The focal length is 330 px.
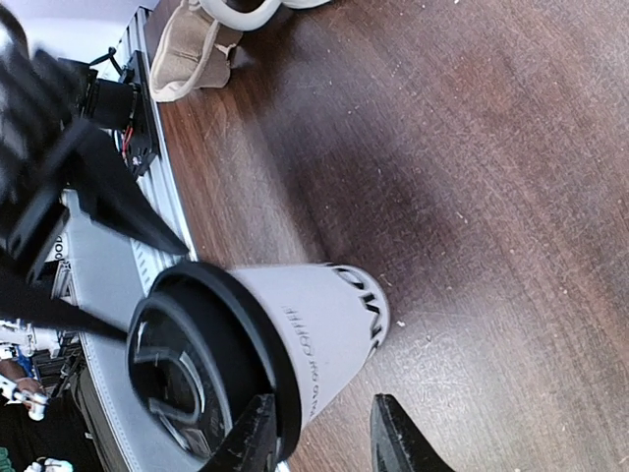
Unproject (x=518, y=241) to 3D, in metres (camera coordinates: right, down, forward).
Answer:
(0.099, 0.004, 0.146)

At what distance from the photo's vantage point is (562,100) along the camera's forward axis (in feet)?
0.418

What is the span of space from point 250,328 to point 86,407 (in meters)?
0.980

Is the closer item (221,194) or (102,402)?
(221,194)

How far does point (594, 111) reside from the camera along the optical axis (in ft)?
0.388

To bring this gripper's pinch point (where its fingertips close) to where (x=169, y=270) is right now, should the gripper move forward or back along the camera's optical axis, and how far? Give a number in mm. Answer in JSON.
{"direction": "forward", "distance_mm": 25}

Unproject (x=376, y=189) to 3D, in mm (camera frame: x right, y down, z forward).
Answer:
(33, -26, 191)

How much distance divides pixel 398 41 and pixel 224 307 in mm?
179

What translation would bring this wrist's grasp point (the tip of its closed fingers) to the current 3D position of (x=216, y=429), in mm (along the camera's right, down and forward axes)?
(-35, 9, 1)

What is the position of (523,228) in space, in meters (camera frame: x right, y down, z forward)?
(0.101, -0.002, 0.144)

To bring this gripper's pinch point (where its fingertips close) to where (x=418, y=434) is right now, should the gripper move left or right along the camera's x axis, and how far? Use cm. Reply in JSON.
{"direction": "right", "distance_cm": 2.2}

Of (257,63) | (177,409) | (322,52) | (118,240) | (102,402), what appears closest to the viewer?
(177,409)

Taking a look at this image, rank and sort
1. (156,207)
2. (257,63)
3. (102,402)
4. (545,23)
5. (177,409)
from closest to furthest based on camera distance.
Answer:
(177,409) < (545,23) < (257,63) < (156,207) < (102,402)

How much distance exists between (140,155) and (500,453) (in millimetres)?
437

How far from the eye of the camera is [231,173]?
0.264 meters

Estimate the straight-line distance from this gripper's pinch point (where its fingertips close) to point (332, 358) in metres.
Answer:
0.025

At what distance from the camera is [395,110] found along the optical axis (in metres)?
0.182

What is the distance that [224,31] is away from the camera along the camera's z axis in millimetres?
231

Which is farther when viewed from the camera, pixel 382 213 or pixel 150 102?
pixel 150 102

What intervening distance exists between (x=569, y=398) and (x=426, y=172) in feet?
0.486

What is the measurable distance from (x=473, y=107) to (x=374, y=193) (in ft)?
0.246

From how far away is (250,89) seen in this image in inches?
9.87

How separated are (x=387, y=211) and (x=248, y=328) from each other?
0.118m

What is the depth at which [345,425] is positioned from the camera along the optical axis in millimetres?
206

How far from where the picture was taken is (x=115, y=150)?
0.434ft

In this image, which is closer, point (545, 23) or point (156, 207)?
point (545, 23)

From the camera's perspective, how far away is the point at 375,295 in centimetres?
18.0
